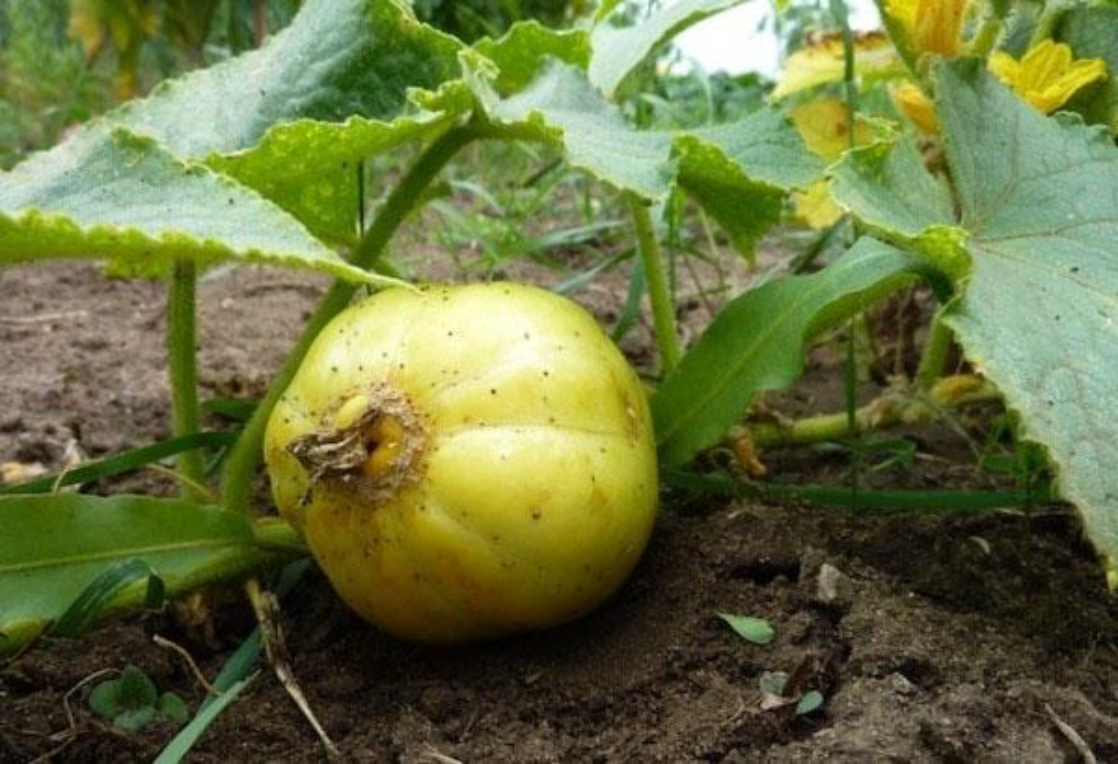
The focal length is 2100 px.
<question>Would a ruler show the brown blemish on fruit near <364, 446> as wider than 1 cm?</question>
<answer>yes</answer>
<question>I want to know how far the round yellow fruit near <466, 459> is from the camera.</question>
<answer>roughly 47.2 cm</answer>
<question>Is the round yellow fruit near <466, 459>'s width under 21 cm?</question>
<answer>yes</answer>
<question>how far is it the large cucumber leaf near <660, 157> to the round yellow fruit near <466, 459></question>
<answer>roughly 8.7 cm</answer>
